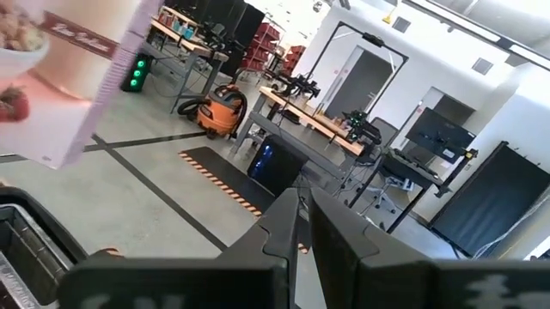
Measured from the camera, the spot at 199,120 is 3.2 metres away.
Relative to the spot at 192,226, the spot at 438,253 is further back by 1.4 metres.
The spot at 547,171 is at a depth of 3.7 metres.
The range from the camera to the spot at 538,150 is 3.7 metres.
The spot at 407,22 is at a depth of 4.4 metres.
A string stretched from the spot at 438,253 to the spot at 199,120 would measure 3.2 metres.
